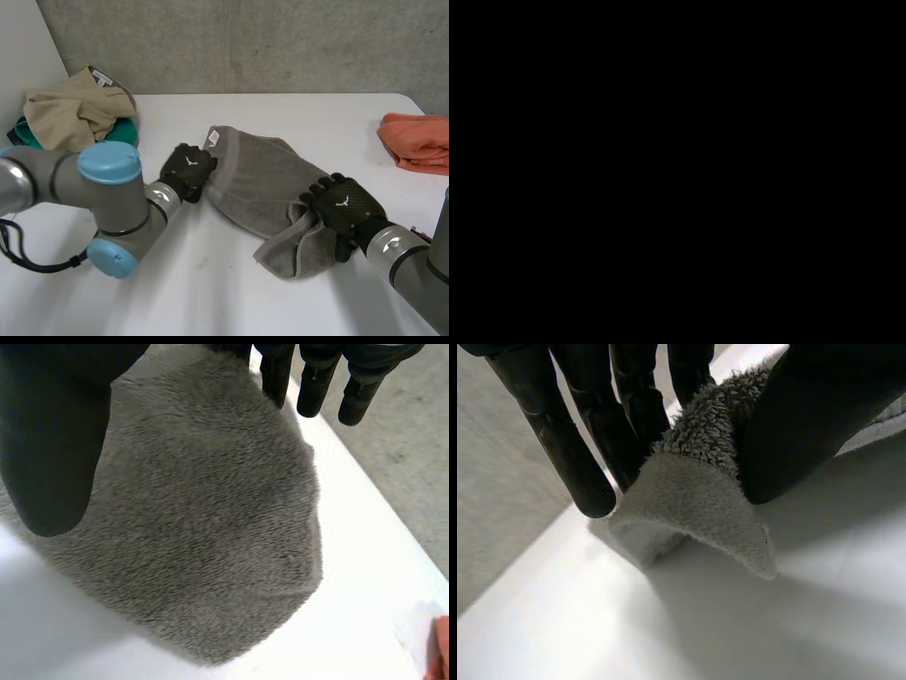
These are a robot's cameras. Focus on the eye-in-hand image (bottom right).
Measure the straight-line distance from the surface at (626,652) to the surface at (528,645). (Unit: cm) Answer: About 13.8 cm apart.
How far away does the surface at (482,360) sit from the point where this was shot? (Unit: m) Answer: Its depth is about 0.516 m.
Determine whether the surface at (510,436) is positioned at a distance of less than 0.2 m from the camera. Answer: nope
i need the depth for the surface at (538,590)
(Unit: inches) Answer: Close to 14.2 in.
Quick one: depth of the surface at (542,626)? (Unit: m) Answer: Roughly 0.291 m.
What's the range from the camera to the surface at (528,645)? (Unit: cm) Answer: Approximately 28.0 cm.
